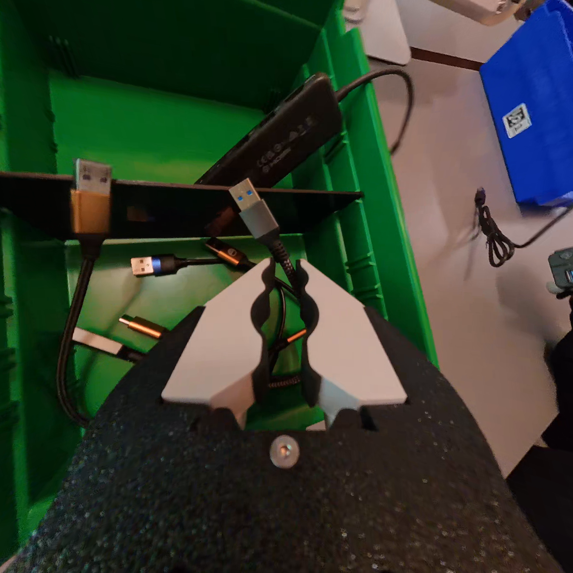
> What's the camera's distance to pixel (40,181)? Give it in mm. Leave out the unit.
98
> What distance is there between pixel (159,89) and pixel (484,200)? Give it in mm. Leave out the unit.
436
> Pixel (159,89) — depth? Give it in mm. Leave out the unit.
205
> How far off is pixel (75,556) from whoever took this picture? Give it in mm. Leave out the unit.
38
